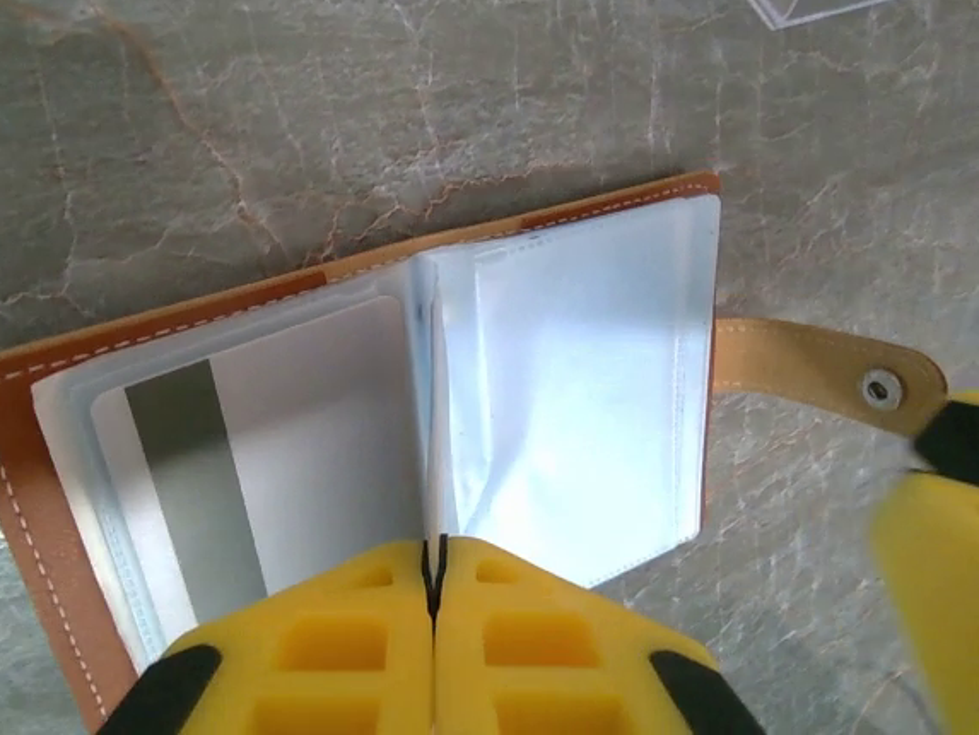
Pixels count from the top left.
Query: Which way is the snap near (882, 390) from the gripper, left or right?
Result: right
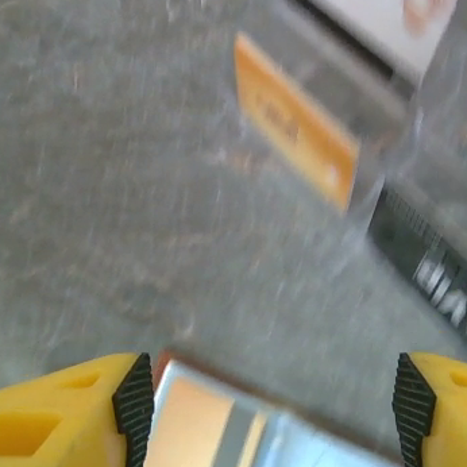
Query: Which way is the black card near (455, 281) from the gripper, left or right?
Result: right
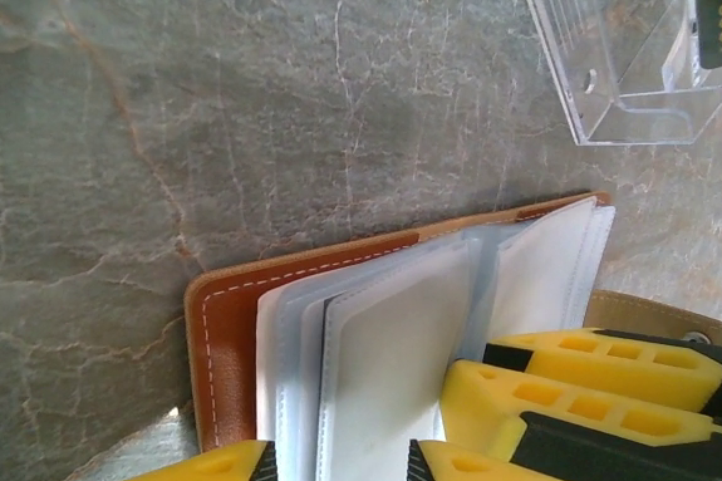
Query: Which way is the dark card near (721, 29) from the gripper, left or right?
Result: right
